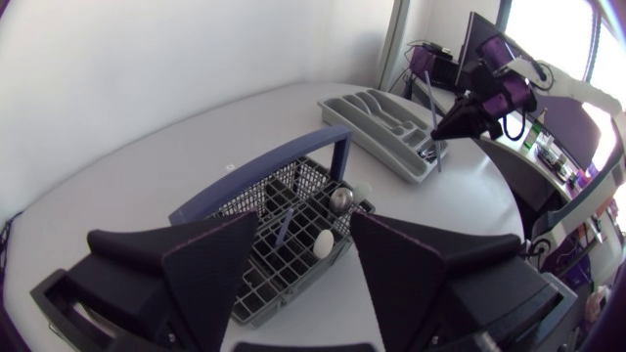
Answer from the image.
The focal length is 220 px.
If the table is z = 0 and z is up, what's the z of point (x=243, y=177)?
approximately 8.5 in
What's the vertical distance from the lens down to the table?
approximately 13.4 in
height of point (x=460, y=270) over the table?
approximately 11.7 in
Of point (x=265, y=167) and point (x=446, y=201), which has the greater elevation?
point (x=265, y=167)
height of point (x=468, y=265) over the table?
approximately 11.8 in
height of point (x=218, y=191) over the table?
approximately 8.4 in
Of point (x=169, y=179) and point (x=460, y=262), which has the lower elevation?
point (x=169, y=179)
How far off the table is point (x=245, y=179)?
approximately 8.5 in
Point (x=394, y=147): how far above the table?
approximately 0.8 in
